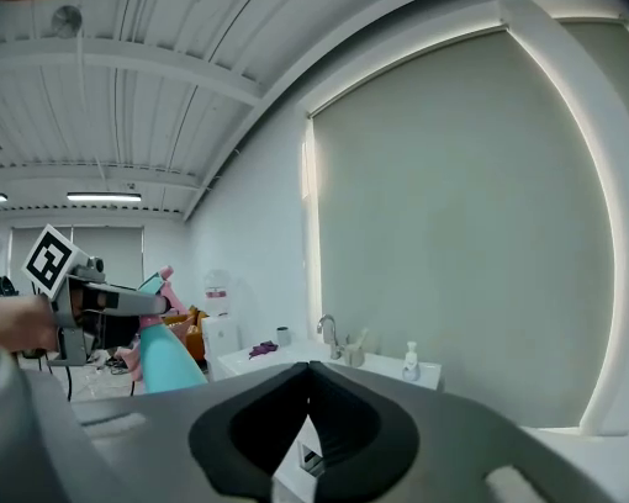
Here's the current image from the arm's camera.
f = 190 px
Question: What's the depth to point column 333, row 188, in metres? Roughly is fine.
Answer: 1.22 metres.

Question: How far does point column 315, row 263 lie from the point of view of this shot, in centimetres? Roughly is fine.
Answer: 124 centimetres.

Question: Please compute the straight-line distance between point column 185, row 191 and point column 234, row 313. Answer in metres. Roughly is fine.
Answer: 2.82 metres.

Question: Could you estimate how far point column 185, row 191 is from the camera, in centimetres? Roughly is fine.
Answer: 313 centimetres.

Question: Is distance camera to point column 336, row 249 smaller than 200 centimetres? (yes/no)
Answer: Yes.

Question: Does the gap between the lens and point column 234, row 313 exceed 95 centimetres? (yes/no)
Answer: Yes.

